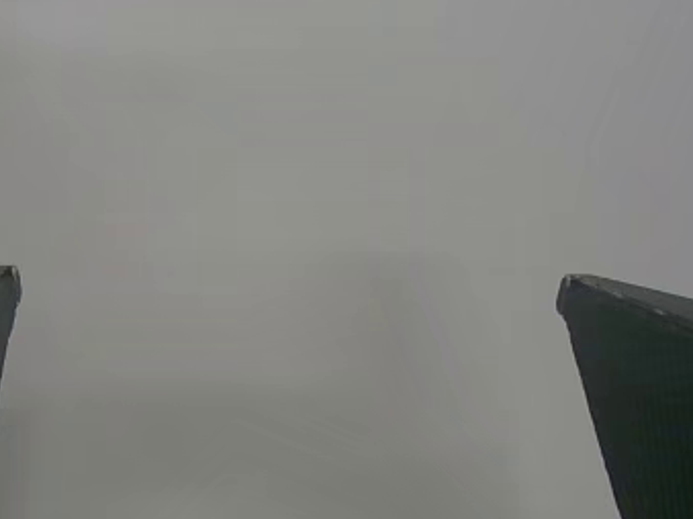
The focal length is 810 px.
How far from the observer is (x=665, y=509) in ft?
0.265

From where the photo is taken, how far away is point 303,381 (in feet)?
0.350

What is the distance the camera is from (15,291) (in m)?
0.094

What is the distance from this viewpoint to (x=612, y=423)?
9.1cm

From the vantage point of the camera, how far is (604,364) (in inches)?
3.69
